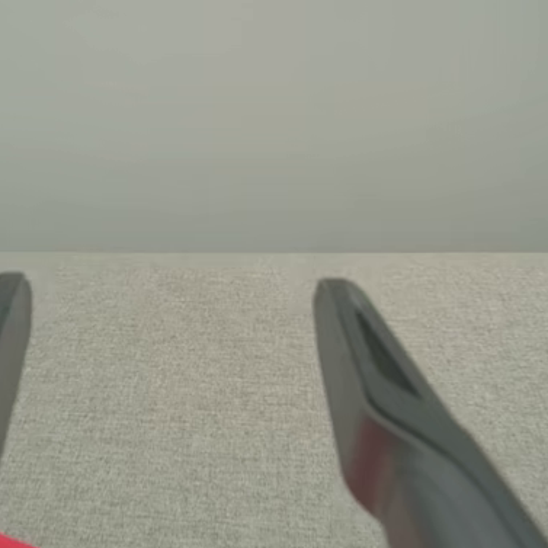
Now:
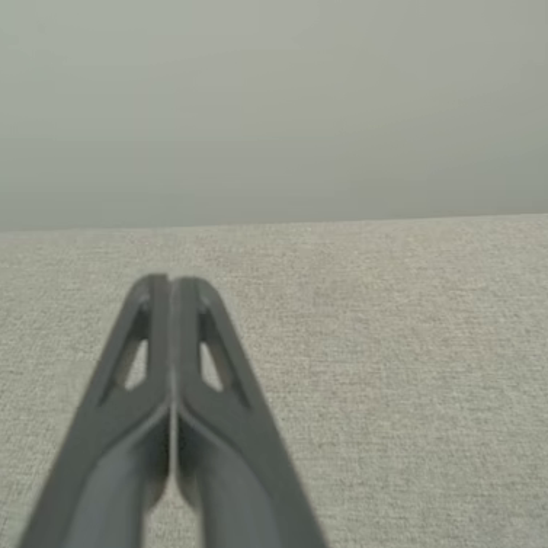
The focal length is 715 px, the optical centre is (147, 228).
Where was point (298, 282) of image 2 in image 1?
[242, 309]
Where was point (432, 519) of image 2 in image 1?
[338, 531]
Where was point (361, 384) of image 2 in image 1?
[287, 405]
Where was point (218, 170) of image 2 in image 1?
[184, 201]
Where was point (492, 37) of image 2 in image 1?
[444, 83]
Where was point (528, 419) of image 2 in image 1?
hidden
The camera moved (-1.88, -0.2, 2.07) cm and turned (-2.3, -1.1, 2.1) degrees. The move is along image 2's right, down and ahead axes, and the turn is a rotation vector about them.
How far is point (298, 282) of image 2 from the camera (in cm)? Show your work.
Match in image 1: (242, 309)
Lens distortion: small
Corrected for the turn = (242, 309) rotated by (2.3, 1.1, -2.1) degrees = (258, 276)
Parallax in x = 258 − 298 = -40 px
Pixels from centre = 258 − 147 = 111 px
Depth = (focal length × move right − pixels from centre × move ahead) / parallax = (715 × (-1.88) − 111 × 2.07) / (-40) = (-1344.2 − 229.77) / (-40) = -1573.97 / (-40) = 39.3 cm
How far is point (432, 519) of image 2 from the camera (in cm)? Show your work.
Match in image 1: (338, 531)
Lens distortion: small
Corrected for the turn = (338, 531) rotated by (2.3, 1.1, -2.1) degrees = (360, 492)
Parallax in x = 360 − 432 = -72 px
Pixels from centre = 360 − 147 = 213 px
Depth = (focal length × move right − pixels from centre × move ahead) / parallax = (715 × (-1.88) − 213 × 2.07) / (-72) = (-1344.2 − 440.91) / (-72) = -1785.11 / (-72) = 24.8 cm
